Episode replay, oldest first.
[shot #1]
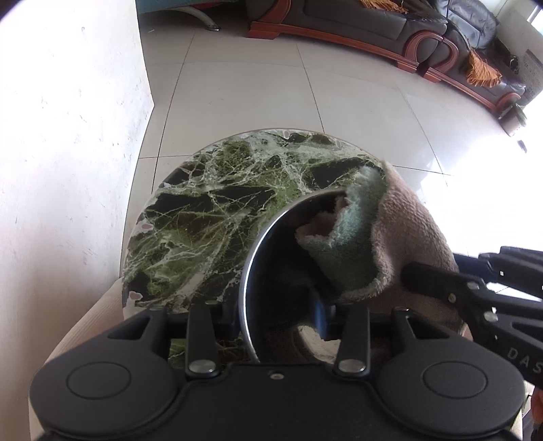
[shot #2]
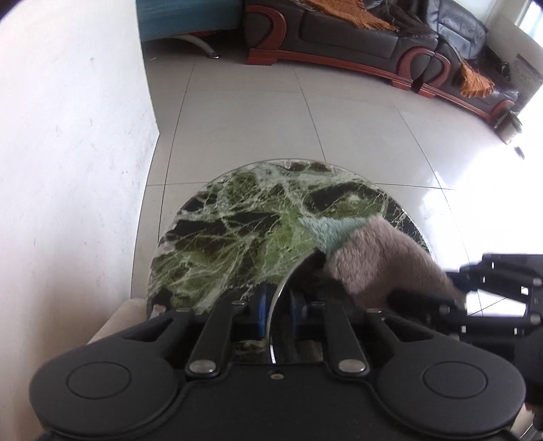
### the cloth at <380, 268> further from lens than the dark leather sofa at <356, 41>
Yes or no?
no

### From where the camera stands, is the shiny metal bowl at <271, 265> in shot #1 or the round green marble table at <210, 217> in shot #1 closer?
Going with the shiny metal bowl.

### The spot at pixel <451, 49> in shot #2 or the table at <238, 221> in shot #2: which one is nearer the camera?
The table at <238, 221> in shot #2 is nearer the lens.

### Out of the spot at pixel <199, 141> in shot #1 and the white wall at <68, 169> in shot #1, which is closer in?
The white wall at <68, 169> in shot #1 is closest.

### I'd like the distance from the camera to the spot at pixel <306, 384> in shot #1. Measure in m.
The camera is 0.05 m from the spot at pixel <306, 384> in shot #1.

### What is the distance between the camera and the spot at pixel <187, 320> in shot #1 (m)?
Estimated at 0.09 m.

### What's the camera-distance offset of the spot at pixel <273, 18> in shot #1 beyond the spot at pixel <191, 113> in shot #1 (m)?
The spot at pixel <273, 18> in shot #1 sits 0.19 m further back.

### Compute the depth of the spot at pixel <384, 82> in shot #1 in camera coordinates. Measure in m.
Roughly 1.20 m from the viewpoint.

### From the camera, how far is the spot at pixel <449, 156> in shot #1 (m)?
Roughly 1.07 m.

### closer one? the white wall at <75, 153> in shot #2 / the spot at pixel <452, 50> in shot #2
Should be the white wall at <75, 153> in shot #2.

